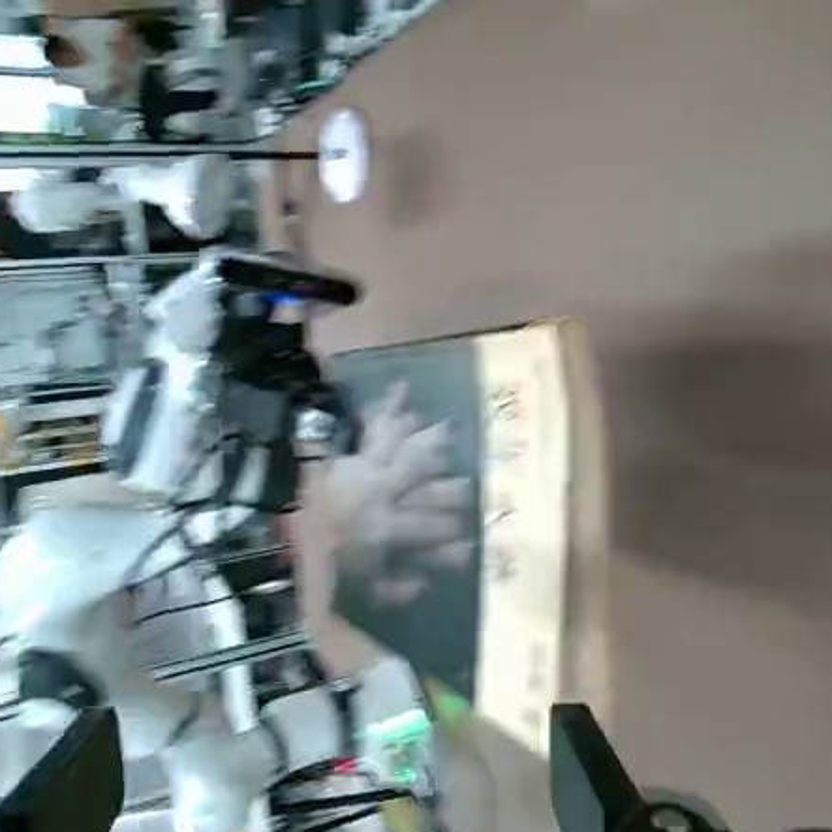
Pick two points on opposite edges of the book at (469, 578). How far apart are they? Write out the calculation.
Actual size ≈ 16.1 cm
Opposite edges: (468, 335), (471, 713)
Apparent size = √((471 − 468)² + (713 − 335)²) = 378 px
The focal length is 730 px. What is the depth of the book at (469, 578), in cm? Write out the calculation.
Distance from the camera = focal length × actual size ÷ apparent size = 730 × 16.1 ÷ 378 = 31.1 cm
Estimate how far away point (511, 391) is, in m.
0.275
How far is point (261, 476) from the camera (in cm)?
56.3
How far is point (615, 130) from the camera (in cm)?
60.6
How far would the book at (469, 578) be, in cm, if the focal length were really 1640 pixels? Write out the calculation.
Distance from the camera = focal length × actual size ÷ apparent size = 1640 × 16.1 ÷ 378 = 69.9 cm
